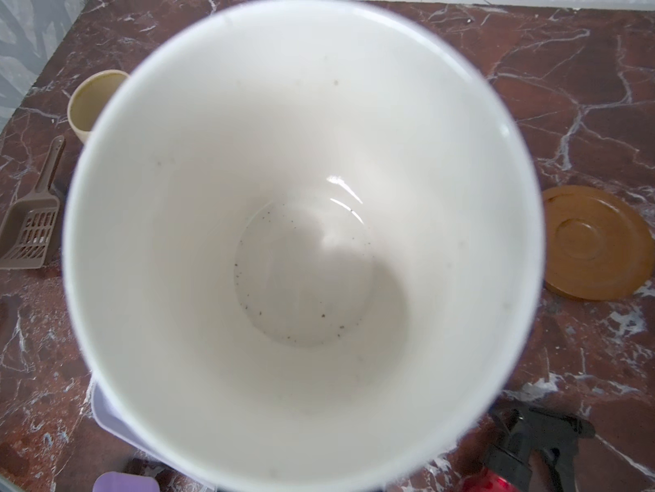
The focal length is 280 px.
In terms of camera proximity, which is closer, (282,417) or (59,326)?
(282,417)

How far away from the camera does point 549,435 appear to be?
234 mm

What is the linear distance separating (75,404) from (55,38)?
68.3cm

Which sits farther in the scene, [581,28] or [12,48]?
[12,48]

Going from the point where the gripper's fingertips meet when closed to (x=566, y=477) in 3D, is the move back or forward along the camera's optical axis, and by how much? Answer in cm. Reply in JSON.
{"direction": "forward", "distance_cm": 13.9}

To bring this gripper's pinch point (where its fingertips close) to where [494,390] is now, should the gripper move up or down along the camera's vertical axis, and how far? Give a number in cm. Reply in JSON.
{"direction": "up", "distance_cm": 3.0}

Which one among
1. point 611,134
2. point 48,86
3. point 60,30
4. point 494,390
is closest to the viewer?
point 494,390

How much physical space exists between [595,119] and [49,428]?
0.695 metres

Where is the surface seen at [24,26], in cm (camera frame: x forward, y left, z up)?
(47.9, 58.1, 39.5)

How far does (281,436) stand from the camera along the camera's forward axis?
5.7cm

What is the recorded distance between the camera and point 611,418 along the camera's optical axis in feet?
0.839

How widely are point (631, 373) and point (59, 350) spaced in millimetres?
589

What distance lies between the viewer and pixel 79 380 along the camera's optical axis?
0.296 meters

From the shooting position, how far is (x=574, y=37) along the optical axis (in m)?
0.379

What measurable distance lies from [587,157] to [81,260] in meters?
0.439

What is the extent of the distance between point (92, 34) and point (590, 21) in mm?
789

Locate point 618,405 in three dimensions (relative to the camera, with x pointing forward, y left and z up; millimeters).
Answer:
(259, -243, -126)

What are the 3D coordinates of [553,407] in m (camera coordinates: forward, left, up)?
(0.261, -0.194, -0.131)

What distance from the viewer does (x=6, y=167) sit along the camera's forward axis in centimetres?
40.6

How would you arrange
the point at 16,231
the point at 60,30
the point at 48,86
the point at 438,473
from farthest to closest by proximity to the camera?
the point at 60,30 > the point at 48,86 > the point at 16,231 > the point at 438,473

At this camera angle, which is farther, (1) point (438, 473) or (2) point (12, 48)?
(2) point (12, 48)

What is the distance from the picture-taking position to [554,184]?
12.72 inches

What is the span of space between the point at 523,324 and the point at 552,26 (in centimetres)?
50.3

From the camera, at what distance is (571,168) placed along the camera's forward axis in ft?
1.073

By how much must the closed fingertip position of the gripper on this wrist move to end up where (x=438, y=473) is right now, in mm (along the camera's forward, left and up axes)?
(156, -105, -134)

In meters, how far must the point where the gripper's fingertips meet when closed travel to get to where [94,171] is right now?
0.085

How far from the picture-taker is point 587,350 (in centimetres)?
27.3
